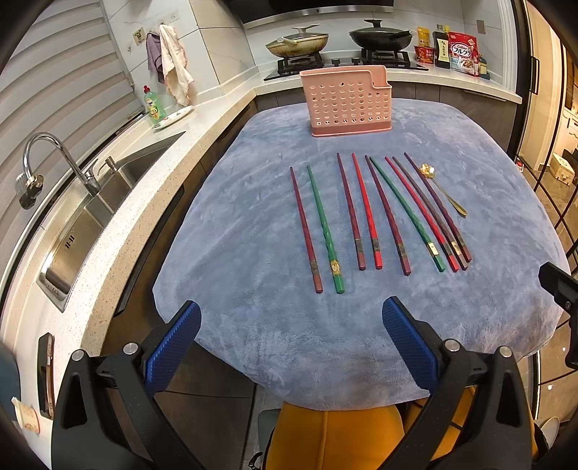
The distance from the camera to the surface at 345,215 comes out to 29 cm.
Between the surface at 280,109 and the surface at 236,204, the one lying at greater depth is the surface at 280,109.
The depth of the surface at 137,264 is 31 cm.
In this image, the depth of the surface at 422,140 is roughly 38 cm.
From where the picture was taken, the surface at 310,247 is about 27 cm away.
